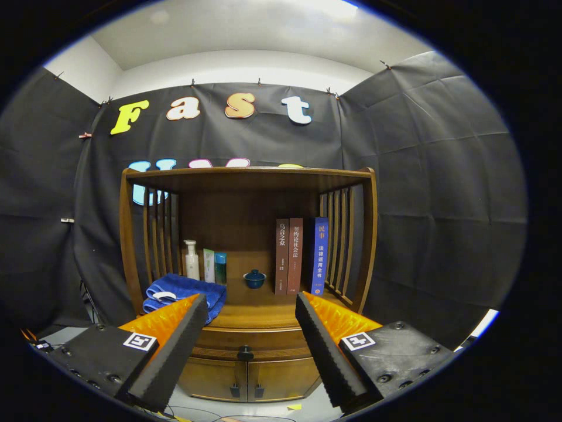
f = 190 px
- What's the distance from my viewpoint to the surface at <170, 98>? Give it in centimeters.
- 112.0 cm
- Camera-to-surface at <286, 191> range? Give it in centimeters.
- 77.4 cm
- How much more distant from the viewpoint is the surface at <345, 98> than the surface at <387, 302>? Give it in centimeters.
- 46.7 cm
